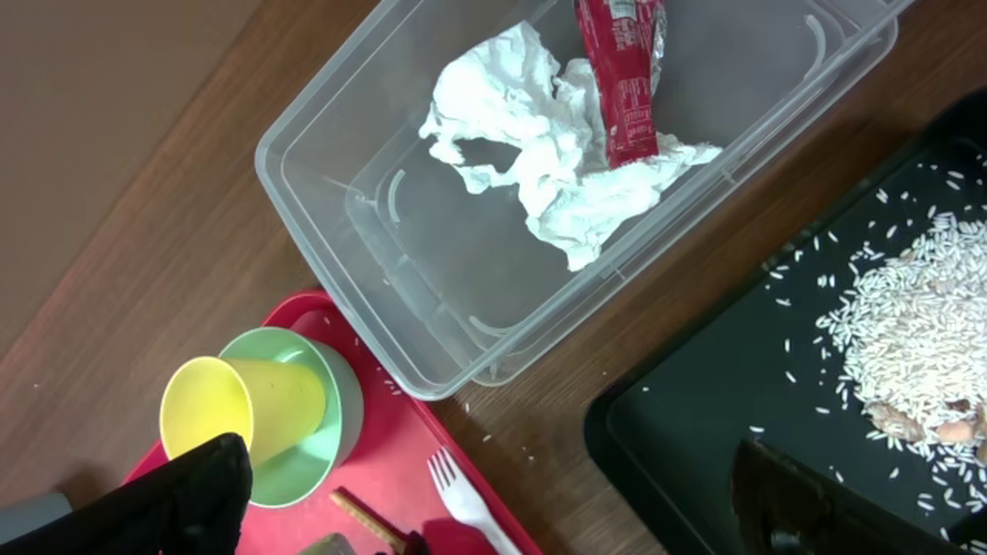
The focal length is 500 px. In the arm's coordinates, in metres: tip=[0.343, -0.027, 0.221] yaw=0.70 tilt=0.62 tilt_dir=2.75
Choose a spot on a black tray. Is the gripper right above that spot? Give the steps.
Black tray: at (670, 421)
Going straight down, the gripper lands at: (606, 372)
Error right in the picture ≈ 0.036 m
Error up in the picture ≈ -0.028 m
Picture right, in the arm's axes = (cos(yaw), sin(yaw)) = (cos(0.70), sin(0.70)) = (0.765, 0.644)
Picture up, in the arm's axes = (-sin(yaw), cos(yaw)) = (-0.644, 0.765)
Move = error right × picture right + error up × picture up = 0.036 × (0.765, 0.644) + (-0.028) × (-0.644, 0.765) = (0.046, 0.002) m
New position = tip + move = (0.343, -0.027) + (0.046, 0.002) = (0.389, -0.025) m
Length of the move = √(0.046² + 0.002²) = 0.046 m
Lined up (within 0.02 m)? 0.046 ≥ 0.02, so no
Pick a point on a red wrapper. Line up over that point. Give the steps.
Red wrapper: at (625, 45)
Going straight down, the gripper lands at: (606, 372)
Error right in the picture ≈ 0.019 m
Error up in the picture ≈ 0.192 m
Picture right, in the arm's axes = (cos(yaw), sin(yaw)) = (cos(0.70), sin(0.70)) = (0.765, 0.644)
Picture up, in the arm's axes = (-sin(yaw), cos(yaw)) = (-0.644, 0.765)
Move = error right × picture right + error up × picture up = 0.019 × (0.765, 0.644) + 0.192 × (-0.644, 0.765) = (-0.109, 0.159) m
New position = tip + move = (0.343, -0.027) + (-0.109, 0.159) = (0.234, 0.132) m
Length of the move = √((-0.109)² + 0.159²) = 0.193 m
Lined up before the move (within 0.02 m)? 0.193 ≥ 0.02, so no
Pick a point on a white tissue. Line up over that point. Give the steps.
White tissue: at (495, 105)
Going straight down, the gripper lands at: (606, 372)
Error right in the picture ≈ -0.052 m
Error up in the picture ≈ 0.152 m
Picture right, in the arm's axes = (cos(yaw), sin(yaw)) = (cos(0.70), sin(0.70)) = (0.765, 0.644)
Picture up, in the arm's axes = (-sin(yaw), cos(yaw)) = (-0.644, 0.765)
Move = error right × picture right + error up × picture up = -0.052 × (0.765, 0.644) + 0.152 × (-0.644, 0.765) = (-0.138, 0.083) m
New position = tip + move = (0.343, -0.027) + (-0.138, 0.083) = (0.205, 0.056) m
Length of the move = √((-0.138)² + 0.083²) = 0.161 m
Lined up before the move (within 0.02 m)? 0.161 ≥ 0.02, so no
